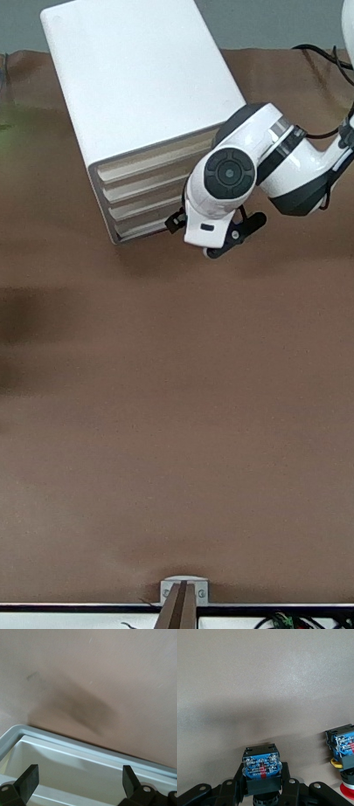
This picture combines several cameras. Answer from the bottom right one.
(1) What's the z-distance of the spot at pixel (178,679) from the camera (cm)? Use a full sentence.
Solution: The spot at pixel (178,679) is at a depth of 16.2 centimetres.
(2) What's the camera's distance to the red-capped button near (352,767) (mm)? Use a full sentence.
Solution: From the lens, the red-capped button near (352,767) is about 145 millimetres away.
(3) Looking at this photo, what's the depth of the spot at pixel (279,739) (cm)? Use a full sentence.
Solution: The distance from the camera to the spot at pixel (279,739) is 16.9 centimetres.
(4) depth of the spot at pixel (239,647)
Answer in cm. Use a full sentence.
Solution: Relative to the camera, the spot at pixel (239,647) sits at a depth of 15.6 centimetres.
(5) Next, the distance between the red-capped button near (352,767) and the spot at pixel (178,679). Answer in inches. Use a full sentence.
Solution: The distance of the red-capped button near (352,767) from the spot at pixel (178,679) is about 8.4 inches.
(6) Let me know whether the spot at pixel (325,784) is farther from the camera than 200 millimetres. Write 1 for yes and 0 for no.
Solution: 0
